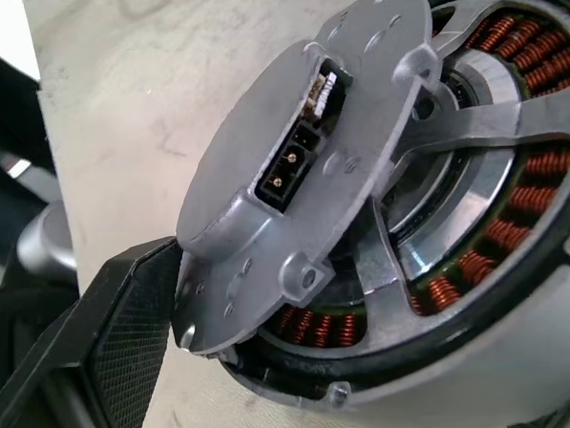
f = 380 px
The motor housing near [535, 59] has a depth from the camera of 6.4cm.
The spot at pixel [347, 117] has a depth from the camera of 6.4cm.
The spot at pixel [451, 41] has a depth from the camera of 7.2cm.
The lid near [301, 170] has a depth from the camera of 6.6cm.
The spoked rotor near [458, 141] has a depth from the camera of 6.3cm.
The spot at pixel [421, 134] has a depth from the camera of 6.7cm.
